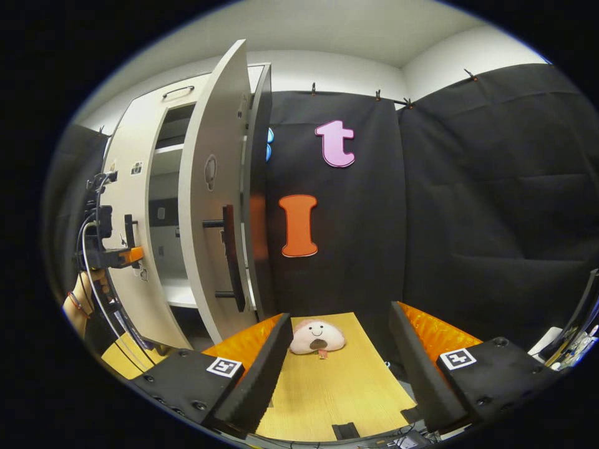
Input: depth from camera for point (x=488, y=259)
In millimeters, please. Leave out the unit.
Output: 227
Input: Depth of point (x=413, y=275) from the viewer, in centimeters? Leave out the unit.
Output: 39.5
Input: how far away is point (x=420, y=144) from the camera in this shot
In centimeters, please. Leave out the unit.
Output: 37.0
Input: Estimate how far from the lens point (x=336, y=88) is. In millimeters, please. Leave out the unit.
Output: 453
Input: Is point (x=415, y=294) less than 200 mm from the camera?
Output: no
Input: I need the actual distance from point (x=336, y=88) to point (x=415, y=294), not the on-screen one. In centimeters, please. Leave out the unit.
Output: 67.4
